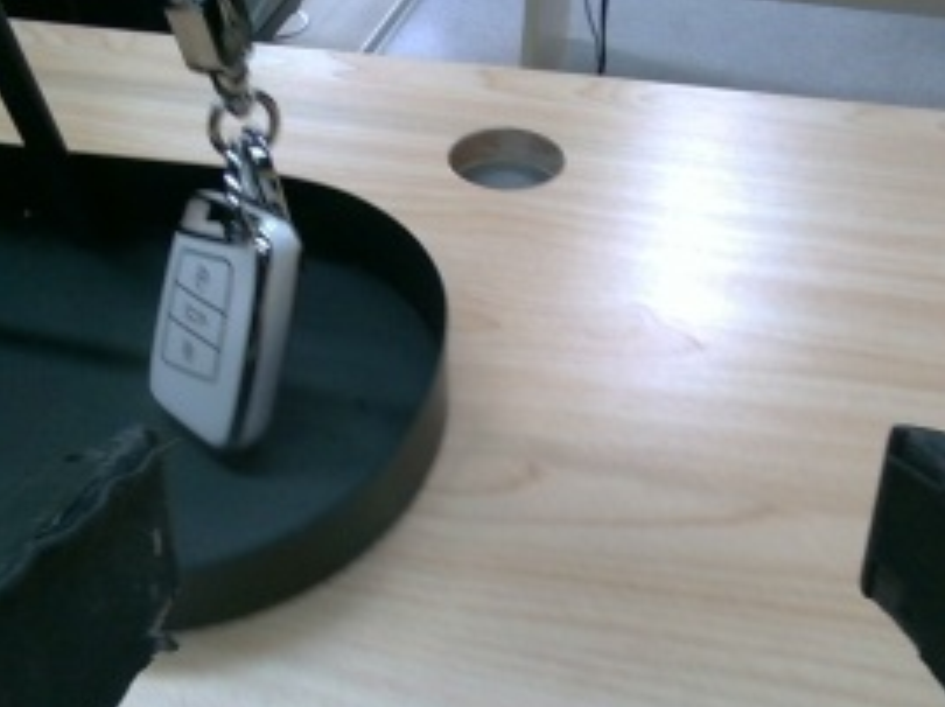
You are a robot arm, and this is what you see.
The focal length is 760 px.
What's the span of the key fob near (239, 250) along its longest direction? Use inches. 2.5 inches
